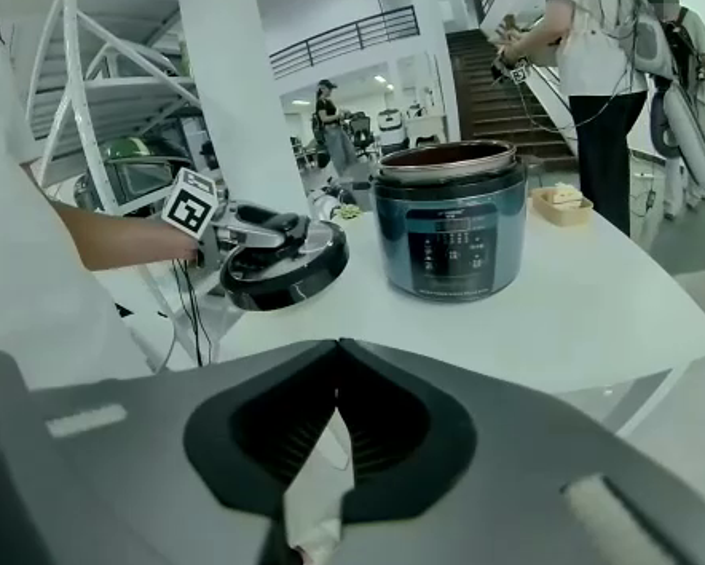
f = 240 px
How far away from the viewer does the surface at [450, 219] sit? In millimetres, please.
268 millimetres
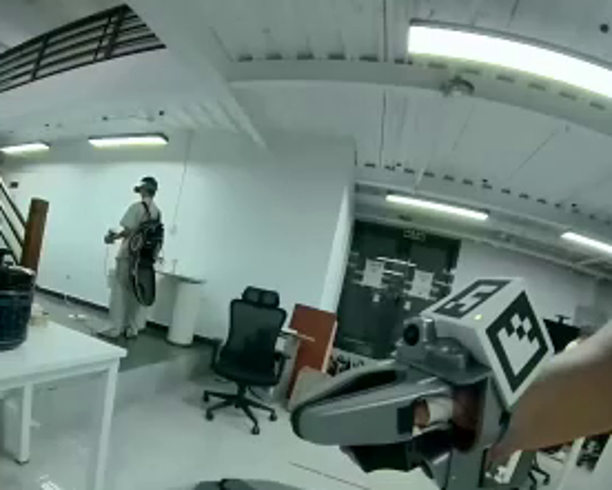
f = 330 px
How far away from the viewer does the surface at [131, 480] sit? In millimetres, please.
1245 millimetres
